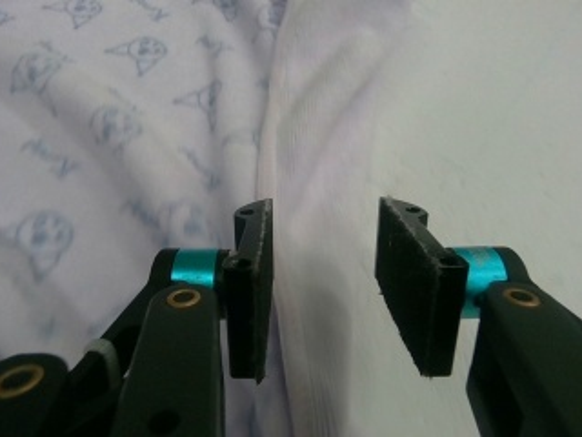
Depth to the spot at 328,417, please. (Unit: inches) Answer: 4.8 inches.
how far is the spot at 391,68 from the spot at 170,68 in real life
(Unit: inches) Answer: 4.6 inches.
Report the depth value at the spot at 231,213. (Unit: inches) Answer: 5.5 inches.
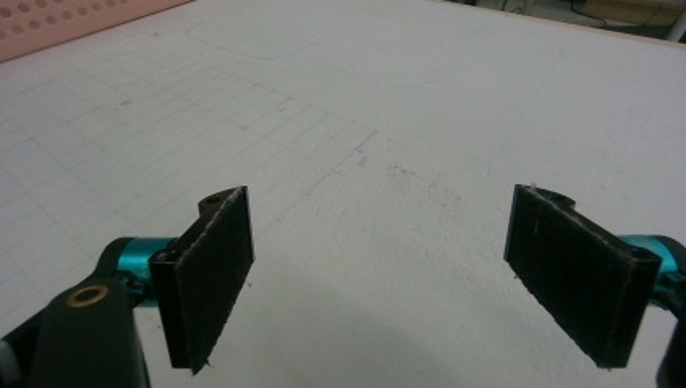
Depth to the spot at 518,233, please. (Unit: inches) Answer: 3.7 inches.
how far is the spot at 322,354 from the spot at 458,327 in real life
(Unit: inches) Answer: 2.2 inches.
Report the depth value at the spot at 321,164. (Unit: inches) Answer: 8.5 inches.
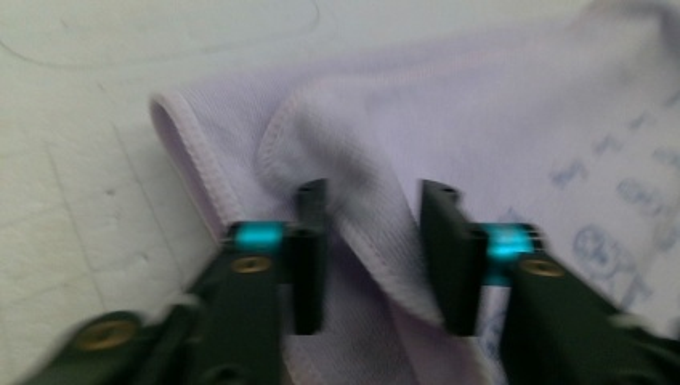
Depth to the spot at 111,119, please. (Unit: inches) Answer: 4.8 inches.
how far is the spot at 645,158 from the spot at 230,201 in real life
(Unit: inches) Answer: 9.4 inches.
Report the depth value at the spot at 64,167. (Unit: inches) Answer: 4.3 inches.
